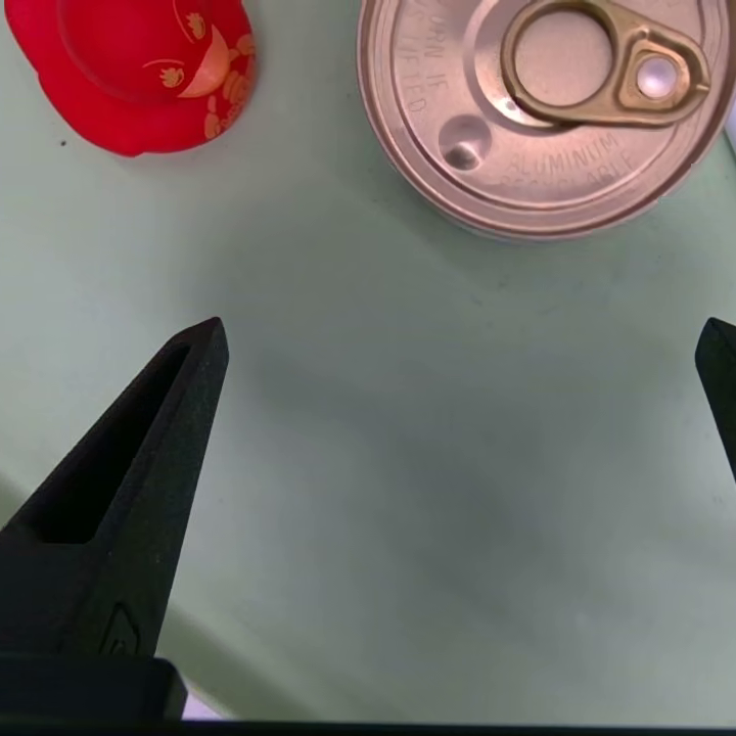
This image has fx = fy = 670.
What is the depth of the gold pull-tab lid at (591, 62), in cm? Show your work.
Real span ~ 3.6 cm
Edges: (500, 61), (706, 65)
Apparent span = sqrt((706 - 500)**2 + (65 - 61)**2) = 206 px
Depth = focal length * real span / apparent span = 670 * 3.6 / 206 = 11.7 cm
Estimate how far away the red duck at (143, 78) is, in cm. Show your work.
Real span ~ 4.5 cm
Edges: (37, 78), (255, 78)
Apparent span = 255 - 37 = 218 px
Depth = focal length * real span / apparent span = 670 * 4.5 / 218 = 13.8 cm
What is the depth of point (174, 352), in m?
0.109
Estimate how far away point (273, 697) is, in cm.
17.0
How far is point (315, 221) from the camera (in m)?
0.158
